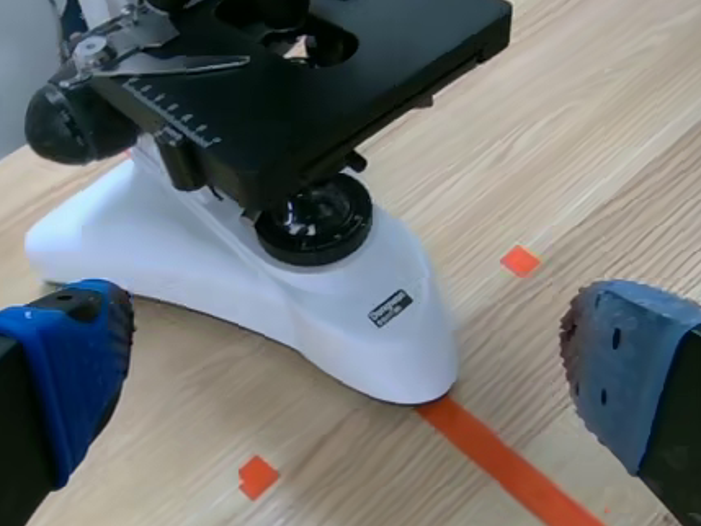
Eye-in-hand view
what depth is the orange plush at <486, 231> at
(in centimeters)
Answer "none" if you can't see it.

none

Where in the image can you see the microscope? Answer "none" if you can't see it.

<260, 280>

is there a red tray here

Nope

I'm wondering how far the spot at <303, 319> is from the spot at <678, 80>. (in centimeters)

37.8

